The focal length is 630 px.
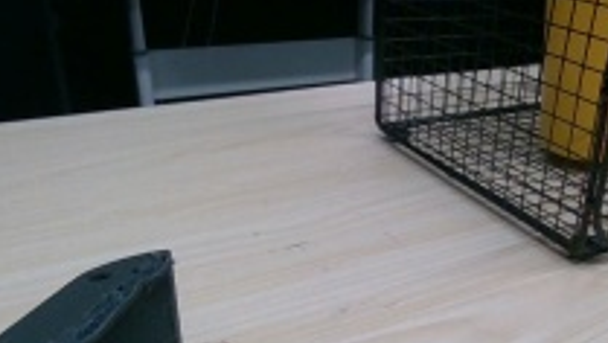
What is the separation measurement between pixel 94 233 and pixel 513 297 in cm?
20.1

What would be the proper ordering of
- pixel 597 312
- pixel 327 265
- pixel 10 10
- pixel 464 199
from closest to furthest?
1. pixel 597 312
2. pixel 327 265
3. pixel 464 199
4. pixel 10 10

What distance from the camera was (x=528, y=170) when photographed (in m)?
0.367

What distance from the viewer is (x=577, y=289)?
26.0 centimetres

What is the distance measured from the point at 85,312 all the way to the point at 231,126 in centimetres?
39.7

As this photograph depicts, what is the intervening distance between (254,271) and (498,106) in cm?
29.1

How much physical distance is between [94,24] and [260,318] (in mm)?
1962

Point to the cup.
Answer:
[603, 59]

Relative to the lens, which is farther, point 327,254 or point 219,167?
point 219,167

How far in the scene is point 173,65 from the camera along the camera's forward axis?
1.920 meters

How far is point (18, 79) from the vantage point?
6.729 feet

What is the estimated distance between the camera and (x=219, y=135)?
45.5 cm

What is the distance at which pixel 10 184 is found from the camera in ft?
1.257

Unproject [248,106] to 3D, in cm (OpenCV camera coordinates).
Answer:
(-4.1, -5.0, 51.7)

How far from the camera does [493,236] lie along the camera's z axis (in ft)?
1.011

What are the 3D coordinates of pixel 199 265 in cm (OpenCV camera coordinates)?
(-4.6, 4.3, 29.4)

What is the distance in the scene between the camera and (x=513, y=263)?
0.283 meters

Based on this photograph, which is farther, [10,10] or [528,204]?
[10,10]
